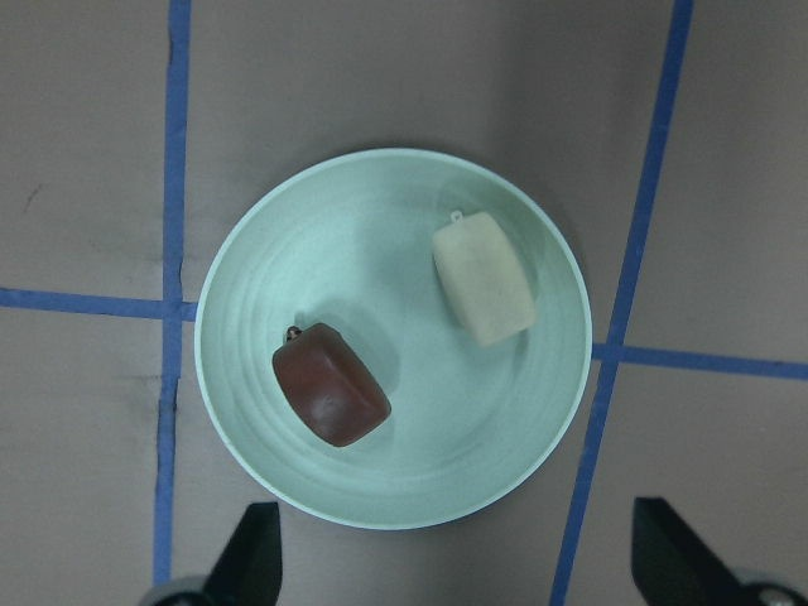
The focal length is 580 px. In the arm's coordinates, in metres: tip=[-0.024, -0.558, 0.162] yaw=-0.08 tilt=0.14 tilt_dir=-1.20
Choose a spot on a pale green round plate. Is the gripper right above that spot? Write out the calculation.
Pale green round plate: pixel (378, 232)
Going straight down, the gripper lands at: (411, 342)
Offset right in the picture ≈ -0.017 m
Offset up in the picture ≈ 0.061 m
Picture right, in the arm's axes = (cos(yaw), sin(yaw)) = (cos(-0.08), sin(-0.08)) = (0.997, -0.080)
Picture up, in the arm's axes = (-sin(yaw), cos(yaw)) = (0.080, 0.997)
Move = offset right × picture right + offset up × picture up = -0.017 × (0.997, -0.080) + 0.061 × (0.080, 0.997) = (-0.012, 0.062) m
New position = tip + move = (-0.024, -0.558) + (-0.012, 0.062) = (-0.036, -0.496) m
Distance to move = √((-0.012)² + 0.062²) = 0.063 m
Lined up (within 0.02 m)? 0.063 ≥ 0.02, so no
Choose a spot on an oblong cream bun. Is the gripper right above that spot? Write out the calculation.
Oblong cream bun: pixel (484, 278)
Going straight down, the gripper lands at: (411, 342)
Offset right in the picture ≈ 0.033 m
Offset up in the picture ≈ 0.041 m
Picture right, in the arm's axes = (cos(yaw), sin(yaw)) = (cos(-0.08), sin(-0.08)) = (0.997, -0.080)
Picture up, in the arm's axes = (-sin(yaw), cos(yaw)) = (0.080, 0.997)
Move = offset right × picture right + offset up × picture up = 0.033 × (0.997, -0.080) + 0.041 × (0.080, 0.997) = (0.036, 0.038) m
New position = tip + move = (-0.024, -0.558) + (0.036, 0.038) = (0.012, -0.520) m
Distance to move = √(0.036² + 0.038²) = 0.052 m
Lined up (within 0.02 m)? 0.052 ≥ 0.02, so no
